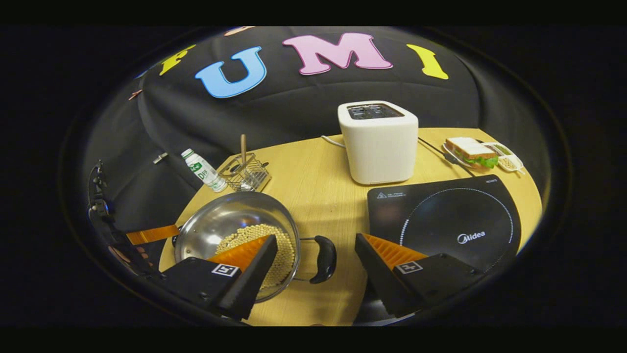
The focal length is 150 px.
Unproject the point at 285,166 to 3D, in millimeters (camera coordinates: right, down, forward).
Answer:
(-85, -73, 441)

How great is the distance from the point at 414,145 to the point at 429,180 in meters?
0.109

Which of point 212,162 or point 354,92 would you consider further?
point 212,162

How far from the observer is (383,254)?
0.095 meters

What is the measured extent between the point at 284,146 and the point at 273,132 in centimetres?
12.2

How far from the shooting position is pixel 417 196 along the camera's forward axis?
0.182m

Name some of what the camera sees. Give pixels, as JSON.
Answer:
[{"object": "cooktop", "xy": [455, 221]}]

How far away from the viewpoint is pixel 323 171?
36.9 cm

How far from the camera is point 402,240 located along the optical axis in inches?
5.69

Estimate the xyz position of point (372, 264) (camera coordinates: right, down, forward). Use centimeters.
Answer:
(4.6, 6.9, 9.5)

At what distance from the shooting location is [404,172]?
0.750 ft

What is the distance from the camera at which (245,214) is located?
10.76 inches

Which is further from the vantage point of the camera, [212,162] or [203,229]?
[212,162]

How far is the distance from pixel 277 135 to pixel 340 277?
652mm

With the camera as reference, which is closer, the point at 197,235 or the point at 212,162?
the point at 197,235

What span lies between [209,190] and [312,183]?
1.280ft

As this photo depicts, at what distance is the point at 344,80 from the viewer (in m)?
0.377

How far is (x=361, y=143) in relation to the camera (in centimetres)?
20.2
